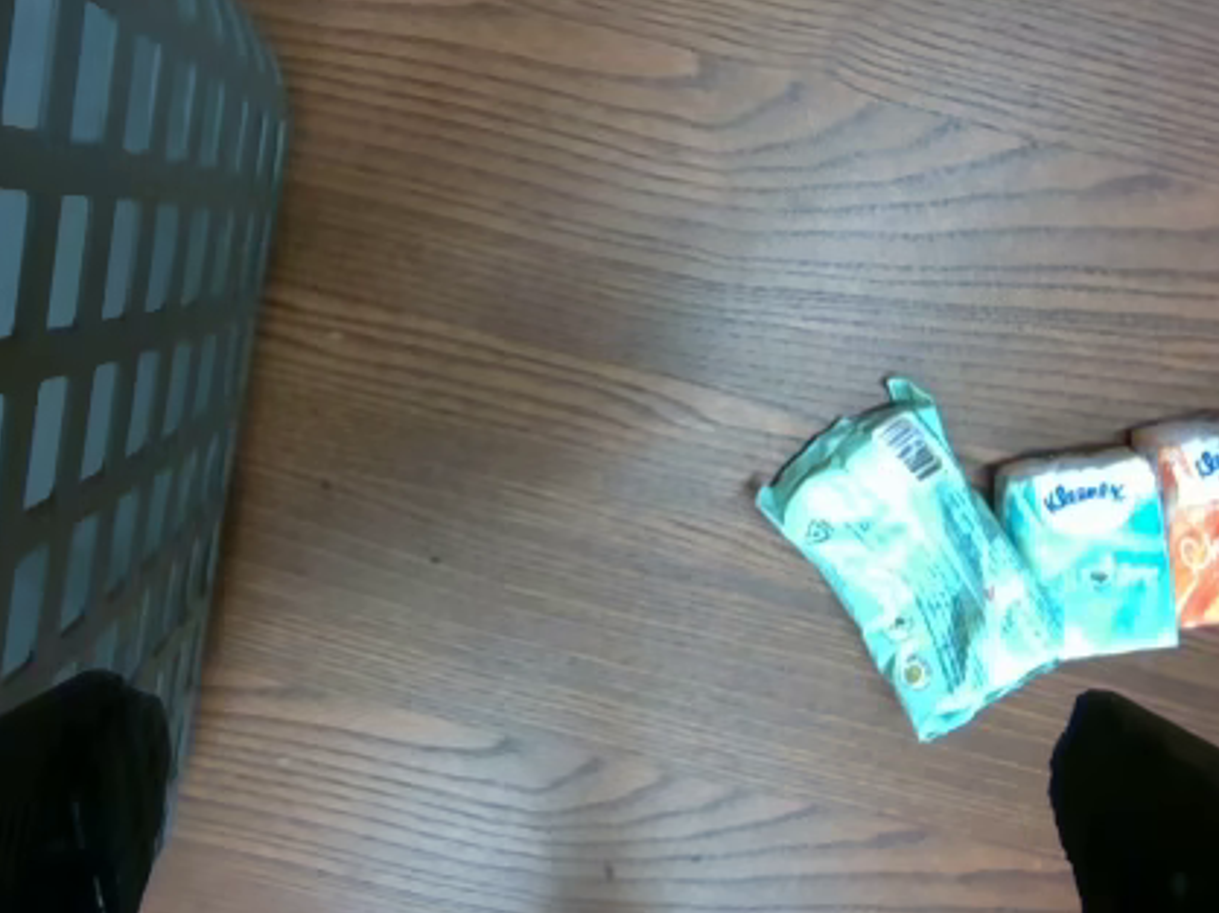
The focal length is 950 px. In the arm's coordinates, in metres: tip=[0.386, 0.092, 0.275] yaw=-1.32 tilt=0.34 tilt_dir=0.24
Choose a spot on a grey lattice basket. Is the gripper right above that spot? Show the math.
Grey lattice basket: pixel (62, 147)
Where the gripper would land: (596, 398)
Error right in the image ≈ -0.097 m
Error up in the image ≈ 0.068 m
Image right, in the arm's axes = (cos(yaw), sin(yaw)) = (cos(-1.32), sin(-1.32)) = (0.248, -0.969)
Image up, in the arm's axes = (-sin(yaw), cos(yaw)) = (0.969, 0.248)
Move = error right · image right + error up · image up = -0.097 · (0.248, -0.969) + 0.068 · (0.969, 0.248) = (0.042, 0.111) m
Target = tip + move = (0.386, 0.092) + (0.042, 0.111) = (0.428, 0.203) m
Distance to move = √(0.042² + 0.111²) = 0.119 m
Lined up (within 0.02 m)? 0.119 ≥ 0.02, so no
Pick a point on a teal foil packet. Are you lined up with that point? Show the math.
Teal foil packet: pixel (873, 506)
Where the gripper would land: (596, 398)
Error right in the image ≈ 0.105 m
Error up in the image ≈ -0.036 m
Image right, in the arm's axes = (cos(yaw), sin(yaw)) = (cos(-1.32), sin(-1.32)) = (0.248, -0.969)
Image up, in the arm's axes = (-sin(yaw), cos(yaw)) = (0.969, 0.248)
Move = error right · image right + error up · image up = 0.105 · (0.248, -0.969) + (-0.036) · (0.969, 0.248) = (-0.009, -0.111) m
Target = tip + move = (0.386, 0.092) + (-0.009, -0.111) = (0.377, -0.019) m
Distance to move = √((-0.009)² + (-0.111)²) = 0.111 m
Lined up (within 0.02 m)? 0.111 ≥ 0.02, so no
